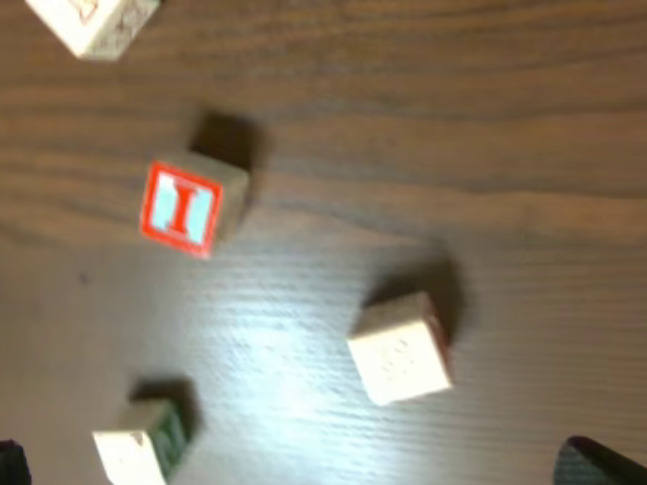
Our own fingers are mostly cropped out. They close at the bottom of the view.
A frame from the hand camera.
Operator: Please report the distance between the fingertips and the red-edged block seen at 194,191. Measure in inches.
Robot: approx. 5.1 inches
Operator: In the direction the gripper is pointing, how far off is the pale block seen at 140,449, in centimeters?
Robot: approx. 12.3 centimeters
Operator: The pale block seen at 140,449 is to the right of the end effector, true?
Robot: no
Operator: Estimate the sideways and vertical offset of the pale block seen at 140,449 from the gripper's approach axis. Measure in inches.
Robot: 2.7 inches left, 4.0 inches down
